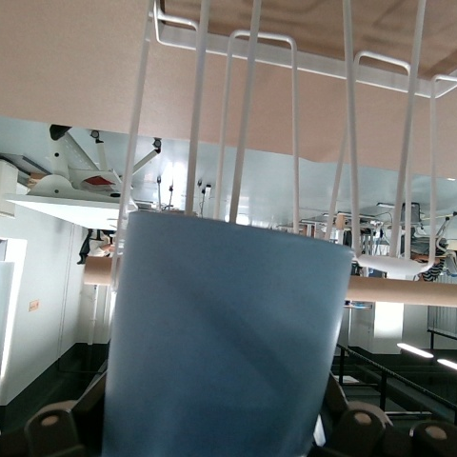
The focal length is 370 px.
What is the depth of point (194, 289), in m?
0.109
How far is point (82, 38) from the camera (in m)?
0.270
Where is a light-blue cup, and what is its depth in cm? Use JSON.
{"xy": [223, 333], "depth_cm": 10.9}
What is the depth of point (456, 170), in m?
0.542
